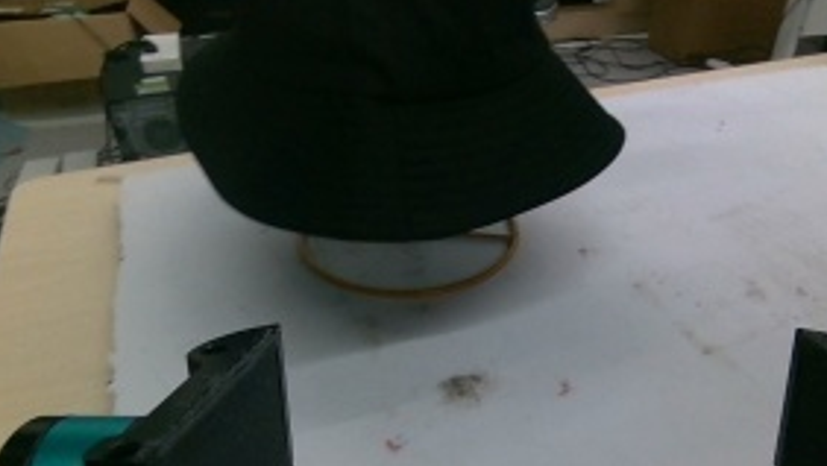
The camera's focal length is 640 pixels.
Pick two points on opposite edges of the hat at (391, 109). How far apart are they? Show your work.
Physical span ≈ 23.4 cm
Edges: (180, 109), (602, 109)
Span in pixels = 602 - 180 = 422 px
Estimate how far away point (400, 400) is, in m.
0.343
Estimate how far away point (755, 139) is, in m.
0.597
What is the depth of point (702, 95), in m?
0.682
